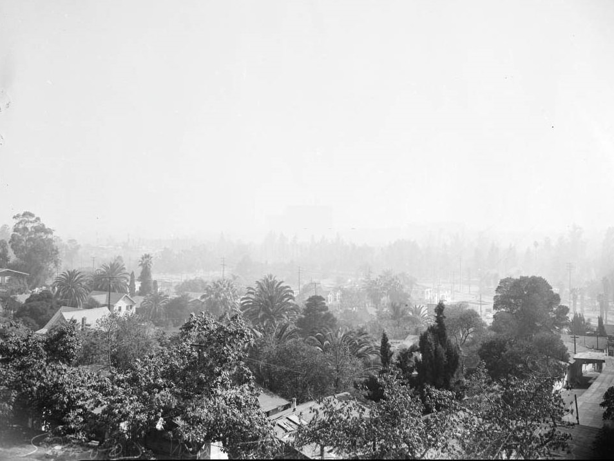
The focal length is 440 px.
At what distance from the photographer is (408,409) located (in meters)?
8.31

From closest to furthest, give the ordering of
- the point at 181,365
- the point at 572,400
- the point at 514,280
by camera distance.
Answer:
1. the point at 181,365
2. the point at 572,400
3. the point at 514,280

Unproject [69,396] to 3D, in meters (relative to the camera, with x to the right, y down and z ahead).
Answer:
(-5.68, 3.97, 10.44)

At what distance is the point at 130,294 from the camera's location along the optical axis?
47945 millimetres

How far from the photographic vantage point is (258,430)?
29.1 feet

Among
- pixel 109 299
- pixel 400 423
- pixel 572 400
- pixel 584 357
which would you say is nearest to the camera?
pixel 400 423

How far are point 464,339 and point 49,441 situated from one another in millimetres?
21138

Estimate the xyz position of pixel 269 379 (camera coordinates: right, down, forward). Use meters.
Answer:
(-1.57, 6.27, 18.44)

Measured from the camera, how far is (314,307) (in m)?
30.0

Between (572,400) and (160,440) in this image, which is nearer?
(160,440)

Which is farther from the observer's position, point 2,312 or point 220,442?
point 2,312

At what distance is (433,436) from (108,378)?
7879mm

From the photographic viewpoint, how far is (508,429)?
7.93 meters

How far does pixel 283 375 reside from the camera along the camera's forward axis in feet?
59.5

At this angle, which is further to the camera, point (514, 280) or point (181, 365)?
point (514, 280)

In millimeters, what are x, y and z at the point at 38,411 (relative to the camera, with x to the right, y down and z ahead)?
(-6576, 4436, 10701)

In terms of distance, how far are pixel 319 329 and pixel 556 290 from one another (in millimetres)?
55326

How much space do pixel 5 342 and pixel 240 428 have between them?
23.0 ft

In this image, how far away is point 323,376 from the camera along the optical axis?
57.9ft

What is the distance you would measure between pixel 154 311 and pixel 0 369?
1078 inches

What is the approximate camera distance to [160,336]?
804 inches

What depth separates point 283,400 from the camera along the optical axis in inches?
621

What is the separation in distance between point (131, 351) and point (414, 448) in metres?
16.2
